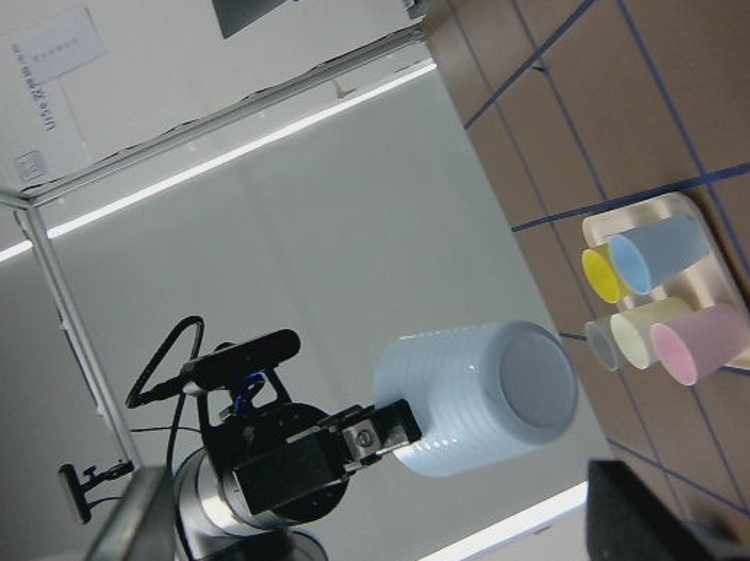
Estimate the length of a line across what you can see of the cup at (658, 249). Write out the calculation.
Physical span ≈ 6.5 cm
Endpoints: (645, 225), (674, 276)
Span in pixels = √((674 − 645)² + (276 − 225)²) = 59 px
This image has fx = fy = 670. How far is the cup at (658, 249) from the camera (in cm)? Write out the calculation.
Depth = focal length × physical span / span in pixels = 670 × 6.5 / 59 = 73.8 cm
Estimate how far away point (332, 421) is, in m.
0.350
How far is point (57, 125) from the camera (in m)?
2.571
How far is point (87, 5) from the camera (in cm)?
261.4
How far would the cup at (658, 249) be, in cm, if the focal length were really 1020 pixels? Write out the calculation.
Depth = focal length × physical span / span in pixels = 1020 × 6.5 / 59 = 112.4 cm
